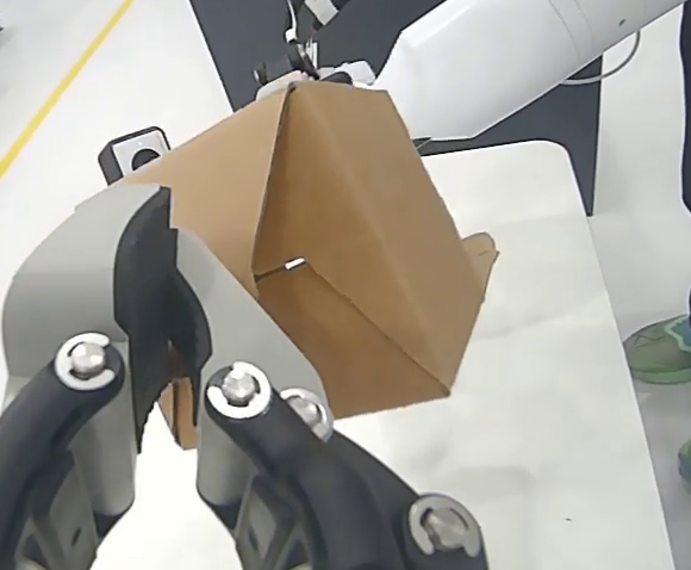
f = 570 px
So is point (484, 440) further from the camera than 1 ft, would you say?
Yes
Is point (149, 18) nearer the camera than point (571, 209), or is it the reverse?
Point (571, 209)
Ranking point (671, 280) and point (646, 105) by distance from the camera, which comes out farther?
Point (646, 105)
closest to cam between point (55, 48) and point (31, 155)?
Point (31, 155)
